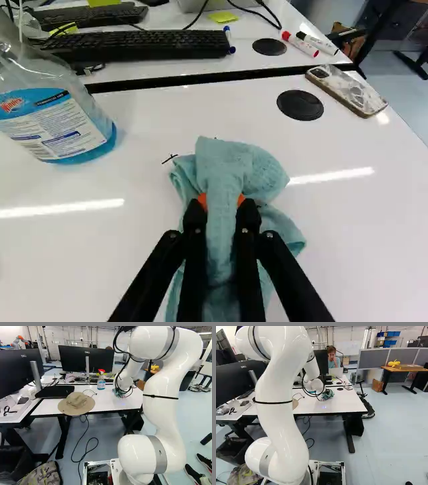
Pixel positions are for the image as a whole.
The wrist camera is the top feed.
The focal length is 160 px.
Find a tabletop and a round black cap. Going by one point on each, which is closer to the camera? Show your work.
Tabletop: pixel (140, 254), depth ≈ 18.1 cm
Round black cap: pixel (299, 104), depth ≈ 31.1 cm
Compare the depths: 18.1 < 31.1
Closer: tabletop
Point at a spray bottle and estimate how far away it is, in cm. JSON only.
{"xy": [57, 111], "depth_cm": 17.2}
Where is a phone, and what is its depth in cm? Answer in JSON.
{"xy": [347, 89], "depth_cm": 32.4}
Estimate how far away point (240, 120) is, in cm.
29.2
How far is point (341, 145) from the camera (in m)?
0.265
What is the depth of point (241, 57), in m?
0.390
